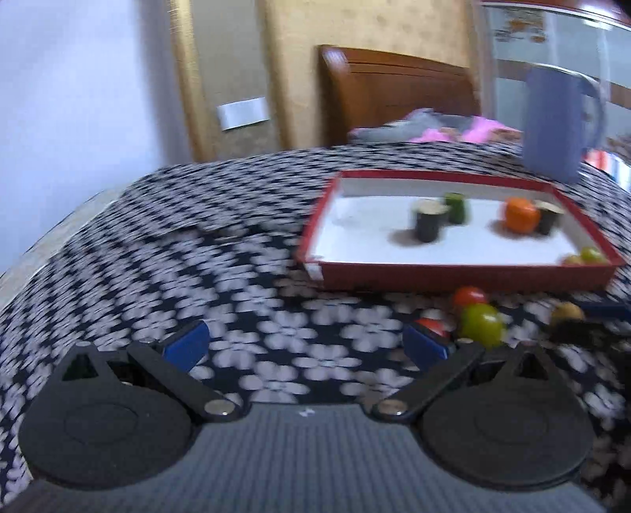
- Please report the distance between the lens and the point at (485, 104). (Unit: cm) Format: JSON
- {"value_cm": 238.9}
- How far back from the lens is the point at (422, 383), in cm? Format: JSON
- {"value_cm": 6.6}
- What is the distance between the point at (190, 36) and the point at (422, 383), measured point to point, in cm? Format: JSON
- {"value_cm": 103.7}
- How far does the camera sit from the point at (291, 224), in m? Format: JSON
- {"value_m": 0.312}
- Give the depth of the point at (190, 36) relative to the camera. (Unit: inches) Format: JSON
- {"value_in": 27.5}
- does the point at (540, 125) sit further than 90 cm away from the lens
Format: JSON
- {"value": false}
